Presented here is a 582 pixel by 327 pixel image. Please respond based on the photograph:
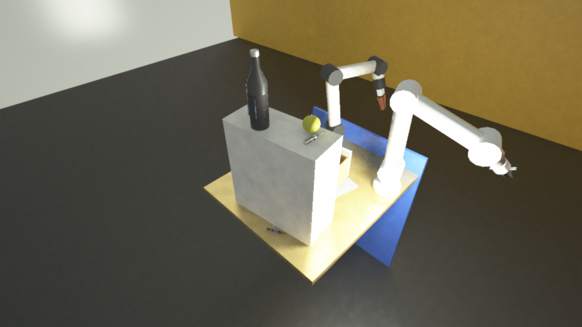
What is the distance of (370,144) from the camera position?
6.250 ft

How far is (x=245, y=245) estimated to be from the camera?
97.92 inches

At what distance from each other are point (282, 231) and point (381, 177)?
56.4 centimetres

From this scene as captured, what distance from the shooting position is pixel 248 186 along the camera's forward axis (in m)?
1.450

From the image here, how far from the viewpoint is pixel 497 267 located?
2.331 m

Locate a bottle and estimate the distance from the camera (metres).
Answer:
(257, 95), 1.131 metres

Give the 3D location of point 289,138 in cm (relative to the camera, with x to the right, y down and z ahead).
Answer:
(-0.7, -9.6, 119.1)

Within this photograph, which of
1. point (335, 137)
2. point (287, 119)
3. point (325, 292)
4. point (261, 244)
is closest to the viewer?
point (335, 137)

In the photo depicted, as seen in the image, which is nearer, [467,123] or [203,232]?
[467,123]

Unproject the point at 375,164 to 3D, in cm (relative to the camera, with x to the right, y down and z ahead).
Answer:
(49.3, 0.8, 183.5)

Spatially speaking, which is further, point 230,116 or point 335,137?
point 230,116

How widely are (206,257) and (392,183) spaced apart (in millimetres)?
1552

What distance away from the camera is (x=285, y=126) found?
4.111 ft

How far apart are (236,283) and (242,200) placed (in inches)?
38.08

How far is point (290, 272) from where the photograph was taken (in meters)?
2.303

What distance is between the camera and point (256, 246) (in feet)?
8.144

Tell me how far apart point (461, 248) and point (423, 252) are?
1.037ft

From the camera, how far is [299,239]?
1.420m
